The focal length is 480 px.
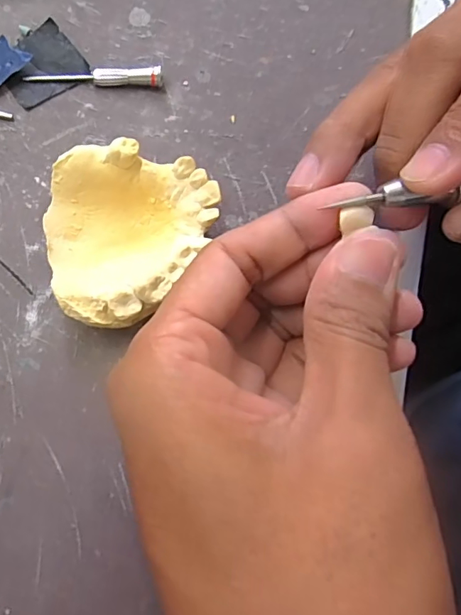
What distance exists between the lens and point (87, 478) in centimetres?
15.7

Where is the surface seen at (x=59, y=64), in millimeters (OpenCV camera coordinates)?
(-75, -106, 182)

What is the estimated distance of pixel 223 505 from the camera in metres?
0.103

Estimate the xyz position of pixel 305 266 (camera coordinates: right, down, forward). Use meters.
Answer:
(0.019, -0.014, 0.145)

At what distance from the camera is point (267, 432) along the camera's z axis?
0.117 metres

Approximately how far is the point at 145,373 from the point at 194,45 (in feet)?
0.520

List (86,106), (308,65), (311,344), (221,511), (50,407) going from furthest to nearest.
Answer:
(308,65) → (86,106) → (50,407) → (311,344) → (221,511)

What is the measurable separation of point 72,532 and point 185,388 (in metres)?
0.075

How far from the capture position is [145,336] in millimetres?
125

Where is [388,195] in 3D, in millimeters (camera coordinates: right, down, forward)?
(40, -32, 136)

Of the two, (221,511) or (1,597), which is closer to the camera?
(221,511)

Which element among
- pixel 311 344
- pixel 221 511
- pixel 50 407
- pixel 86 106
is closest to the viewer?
pixel 221 511

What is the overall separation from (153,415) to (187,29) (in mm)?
176

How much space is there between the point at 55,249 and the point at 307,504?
0.107m

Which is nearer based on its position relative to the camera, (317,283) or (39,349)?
(317,283)

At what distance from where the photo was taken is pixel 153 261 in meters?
0.160

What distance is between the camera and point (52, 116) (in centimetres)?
17.9

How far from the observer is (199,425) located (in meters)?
0.110

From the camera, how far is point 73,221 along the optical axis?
0.534 feet

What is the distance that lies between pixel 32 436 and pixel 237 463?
82 millimetres

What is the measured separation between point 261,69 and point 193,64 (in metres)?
0.030

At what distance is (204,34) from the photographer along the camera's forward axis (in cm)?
20.3

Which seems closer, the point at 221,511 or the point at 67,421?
the point at 221,511
